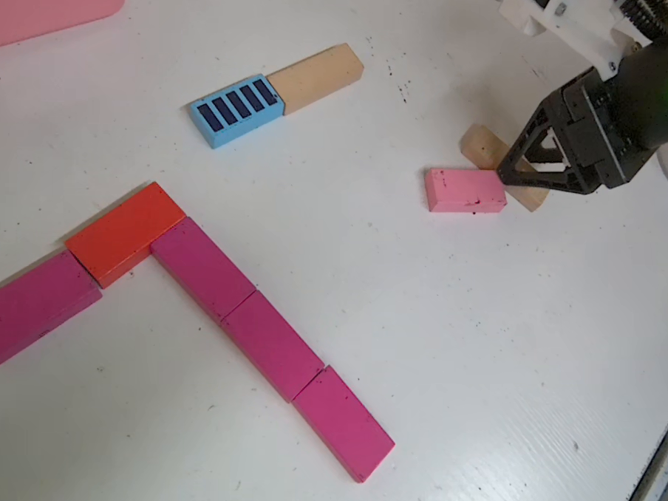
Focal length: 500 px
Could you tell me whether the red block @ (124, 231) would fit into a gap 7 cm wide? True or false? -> true
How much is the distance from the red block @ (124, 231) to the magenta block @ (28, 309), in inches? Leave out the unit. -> 2.3
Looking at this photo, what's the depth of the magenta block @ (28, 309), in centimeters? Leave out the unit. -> 25.8
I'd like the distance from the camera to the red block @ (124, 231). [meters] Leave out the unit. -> 0.285
